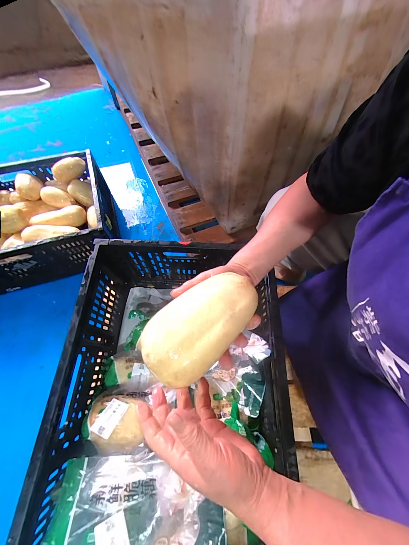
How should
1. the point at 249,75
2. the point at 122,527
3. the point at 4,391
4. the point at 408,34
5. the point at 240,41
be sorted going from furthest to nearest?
1. the point at 4,391
2. the point at 408,34
3. the point at 249,75
4. the point at 240,41
5. the point at 122,527

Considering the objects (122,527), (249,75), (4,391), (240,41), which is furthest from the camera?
(4,391)

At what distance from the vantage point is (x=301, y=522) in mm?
184

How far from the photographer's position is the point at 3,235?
71.6 centimetres

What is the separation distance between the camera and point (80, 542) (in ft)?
0.925

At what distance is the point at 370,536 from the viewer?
0.182m

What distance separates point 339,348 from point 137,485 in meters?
0.441

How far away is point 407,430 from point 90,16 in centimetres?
97.1

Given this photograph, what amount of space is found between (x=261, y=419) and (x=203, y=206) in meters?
0.714

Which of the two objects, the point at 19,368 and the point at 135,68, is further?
the point at 19,368

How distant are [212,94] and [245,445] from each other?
1.918 feet

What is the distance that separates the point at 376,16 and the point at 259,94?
25.6 centimetres

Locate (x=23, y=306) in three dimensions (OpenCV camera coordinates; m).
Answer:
(-0.661, 0.124, 0.748)

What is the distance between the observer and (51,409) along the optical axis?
1.078 feet

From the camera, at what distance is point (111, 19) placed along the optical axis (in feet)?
1.406

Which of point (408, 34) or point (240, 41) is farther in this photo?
point (408, 34)

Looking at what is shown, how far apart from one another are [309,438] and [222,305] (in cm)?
53.9

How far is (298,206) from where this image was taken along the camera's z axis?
12.99 inches

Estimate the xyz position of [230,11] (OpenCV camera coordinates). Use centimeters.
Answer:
(3.9, -39.3, 30.7)

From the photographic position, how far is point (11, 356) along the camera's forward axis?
68.1 cm

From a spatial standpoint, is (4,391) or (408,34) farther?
(4,391)

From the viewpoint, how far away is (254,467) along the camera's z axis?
209mm

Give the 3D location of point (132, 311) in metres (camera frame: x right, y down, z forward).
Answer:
(-0.198, 0.109, 0.562)
